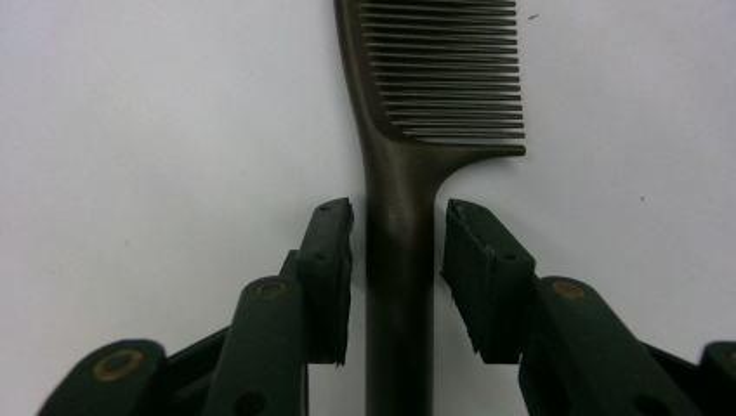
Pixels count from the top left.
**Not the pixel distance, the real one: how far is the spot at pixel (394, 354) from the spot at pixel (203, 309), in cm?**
6.2 centimeters

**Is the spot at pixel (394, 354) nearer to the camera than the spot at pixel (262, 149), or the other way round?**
the spot at pixel (394, 354)

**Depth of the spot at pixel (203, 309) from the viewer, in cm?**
11.4 centimeters

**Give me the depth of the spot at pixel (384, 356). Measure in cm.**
8.9 centimeters

